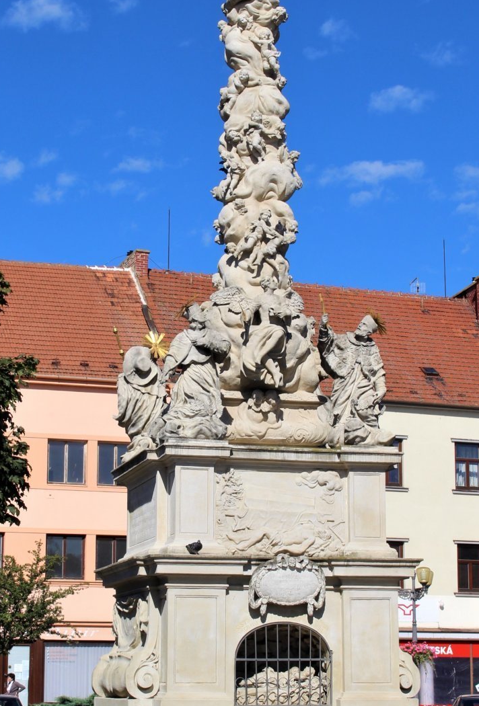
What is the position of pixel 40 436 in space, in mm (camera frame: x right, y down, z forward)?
(-5728, 2394, 42101)

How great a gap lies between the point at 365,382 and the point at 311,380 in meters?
0.64

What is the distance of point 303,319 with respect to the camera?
1745 cm

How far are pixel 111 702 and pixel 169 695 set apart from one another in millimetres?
1490

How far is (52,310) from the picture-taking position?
44.2 metres

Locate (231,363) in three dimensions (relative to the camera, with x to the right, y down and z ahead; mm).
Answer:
(-97, 120, 16829)

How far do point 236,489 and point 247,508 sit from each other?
25cm

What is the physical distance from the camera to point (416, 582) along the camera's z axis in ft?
121

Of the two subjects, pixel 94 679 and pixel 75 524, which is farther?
pixel 75 524

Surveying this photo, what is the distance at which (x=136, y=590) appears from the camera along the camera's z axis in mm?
17159

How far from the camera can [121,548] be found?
4210 centimetres

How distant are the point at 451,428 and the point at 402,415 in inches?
63.6

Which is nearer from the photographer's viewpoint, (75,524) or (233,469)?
(233,469)

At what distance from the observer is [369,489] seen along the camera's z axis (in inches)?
662

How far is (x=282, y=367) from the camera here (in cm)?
1714

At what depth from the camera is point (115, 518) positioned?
42.6 m

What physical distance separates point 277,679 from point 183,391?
11.0ft

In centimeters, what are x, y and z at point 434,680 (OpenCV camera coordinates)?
(551, 925, 4139)

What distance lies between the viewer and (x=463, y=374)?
1764 inches

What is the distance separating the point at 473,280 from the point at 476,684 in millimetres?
13338
